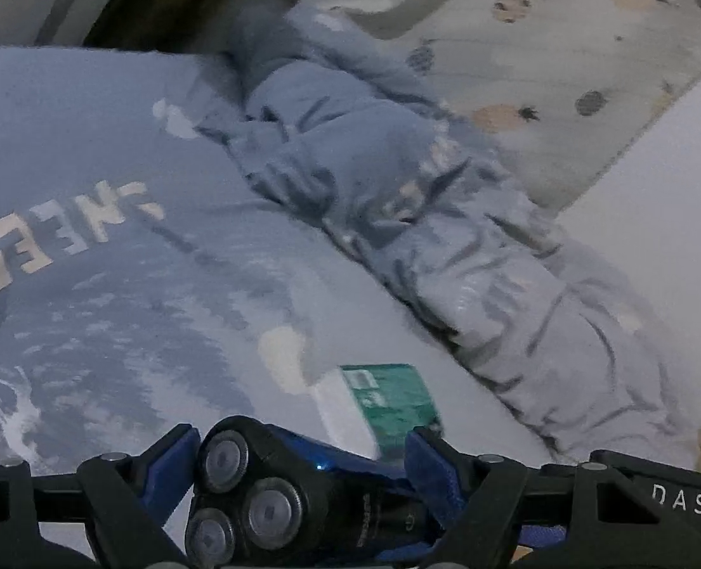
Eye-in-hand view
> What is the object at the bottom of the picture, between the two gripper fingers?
A black and blue electric shaver
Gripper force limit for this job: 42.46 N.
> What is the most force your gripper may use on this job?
Your gripper may use at most 42.46 N.
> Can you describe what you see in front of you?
A black and blue rotary shaver sits between the gripper fingers above a blue bed cover, with a small green and white box behind it, a bunched-up blue cover alongside, and a fruit-patterned fabric at the top right.
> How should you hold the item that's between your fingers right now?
Firmly by the body, without pressing the heads
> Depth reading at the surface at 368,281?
By my estimate, the surface at 368,281 is 703 millimetres from the camera.
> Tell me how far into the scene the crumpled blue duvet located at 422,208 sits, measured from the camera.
By my estimate, the crumpled blue duvet located at 422,208 is 789 millimetres from the camera.
